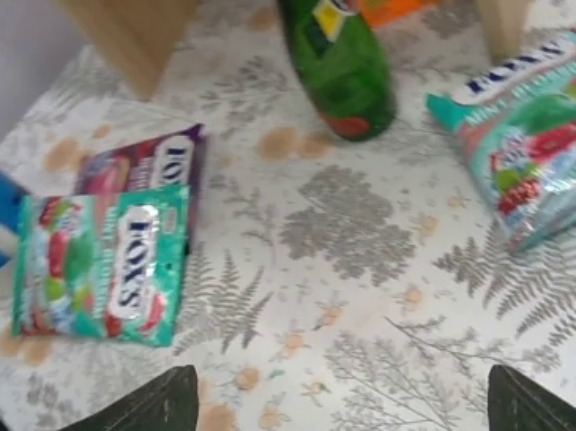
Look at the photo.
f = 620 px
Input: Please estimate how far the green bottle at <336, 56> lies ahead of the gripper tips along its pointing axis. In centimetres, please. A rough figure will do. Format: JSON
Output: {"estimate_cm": 34}
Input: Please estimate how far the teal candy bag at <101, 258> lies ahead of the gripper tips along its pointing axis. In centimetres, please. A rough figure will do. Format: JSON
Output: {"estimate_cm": 28}
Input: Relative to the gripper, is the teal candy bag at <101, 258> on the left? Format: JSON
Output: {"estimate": true}
